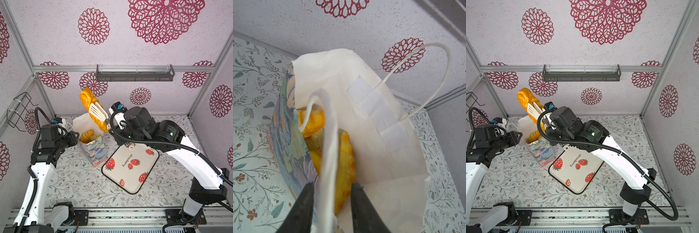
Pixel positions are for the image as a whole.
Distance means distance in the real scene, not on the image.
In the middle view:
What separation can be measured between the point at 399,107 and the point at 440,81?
0.695 m

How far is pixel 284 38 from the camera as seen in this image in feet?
1.472

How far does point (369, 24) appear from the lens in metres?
0.459

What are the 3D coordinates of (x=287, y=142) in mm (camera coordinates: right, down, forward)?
(-68, 27, 136)

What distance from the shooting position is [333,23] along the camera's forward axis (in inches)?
17.10

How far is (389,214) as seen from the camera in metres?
0.166

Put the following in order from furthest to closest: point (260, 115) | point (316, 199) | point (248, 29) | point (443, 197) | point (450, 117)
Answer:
point (450, 117) > point (443, 197) > point (248, 29) > point (260, 115) > point (316, 199)

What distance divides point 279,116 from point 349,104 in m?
0.138

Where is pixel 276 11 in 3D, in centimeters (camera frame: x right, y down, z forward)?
(-22.7, -30.8, 37.7)

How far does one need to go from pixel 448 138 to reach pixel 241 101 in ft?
3.349

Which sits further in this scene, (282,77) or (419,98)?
(419,98)

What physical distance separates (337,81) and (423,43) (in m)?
0.492

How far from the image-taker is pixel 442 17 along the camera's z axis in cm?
47.4

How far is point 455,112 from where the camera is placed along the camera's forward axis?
2.752 ft

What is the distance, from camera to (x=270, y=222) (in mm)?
263

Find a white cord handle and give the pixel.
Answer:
(328,141)

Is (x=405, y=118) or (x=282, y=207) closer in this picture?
(x=405, y=118)

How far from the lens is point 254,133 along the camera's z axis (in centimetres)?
30.8
